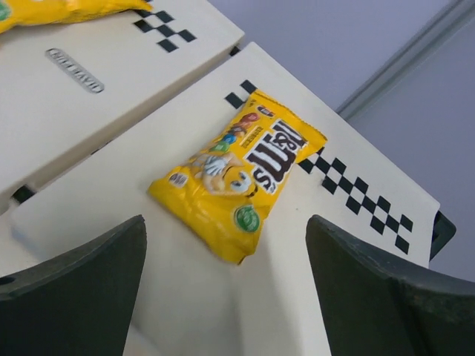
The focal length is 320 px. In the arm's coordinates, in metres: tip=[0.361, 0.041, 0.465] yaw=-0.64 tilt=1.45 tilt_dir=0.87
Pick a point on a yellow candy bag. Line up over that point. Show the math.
Yellow candy bag: at (218, 190)
Spot straight below the gripper: (210, 235)
Gap right in the picture ≈ -0.001 m
Gap up in the picture ≈ 0.021 m
Picture right, in the arm's axes = (cos(yaw), sin(yaw)) = (cos(-0.64), sin(-0.64)) = (0.802, -0.597)
Picture up, in the arm's axes = (-sin(yaw), cos(yaw)) = (0.597, 0.802)
Move = gap right × picture right + gap up × picture up = -0.001 × (0.802, -0.597) + 0.021 × (0.597, 0.802) = (0.012, 0.017) m
New position = tip + move = (0.361, 0.041) + (0.012, 0.017) = (0.373, 0.058) m
Distance to move = √(0.012² + 0.017²) = 0.021 m
Lined up before the move (within 0.02 m)? 0.021 ≥ 0.02, so no
